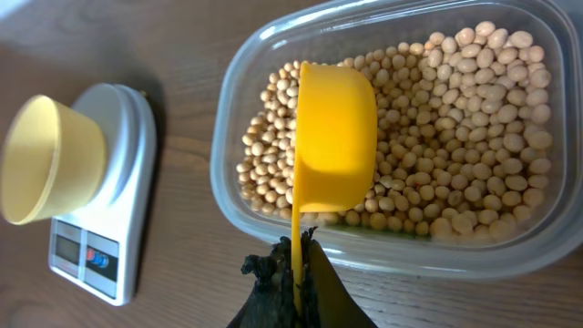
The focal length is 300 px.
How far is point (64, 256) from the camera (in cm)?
33.4
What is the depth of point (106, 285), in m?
0.288
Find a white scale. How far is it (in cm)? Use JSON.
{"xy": [96, 233], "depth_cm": 30.1}
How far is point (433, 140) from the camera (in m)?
0.139
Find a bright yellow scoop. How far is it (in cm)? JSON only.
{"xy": [337, 104], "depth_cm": 10.5}
